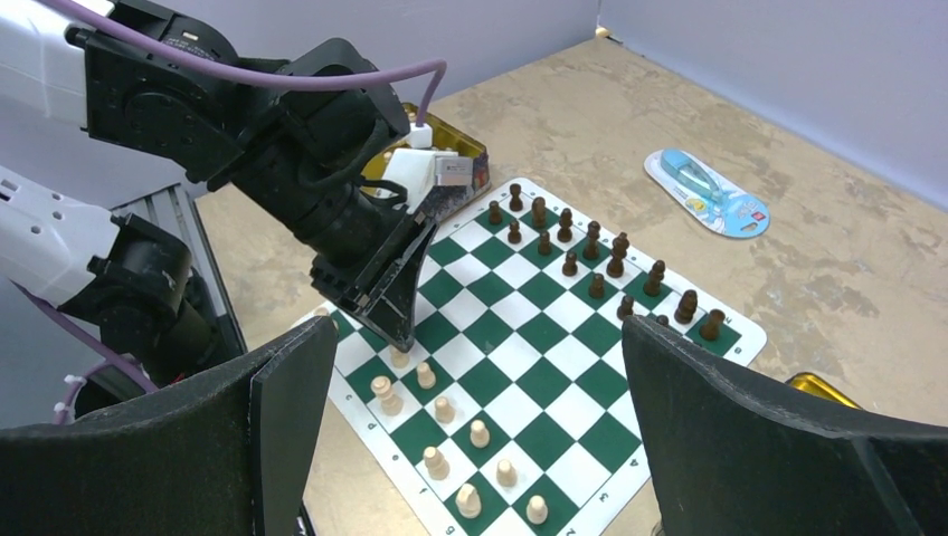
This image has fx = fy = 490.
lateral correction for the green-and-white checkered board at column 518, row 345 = right
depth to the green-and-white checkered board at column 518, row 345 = 45.7 cm
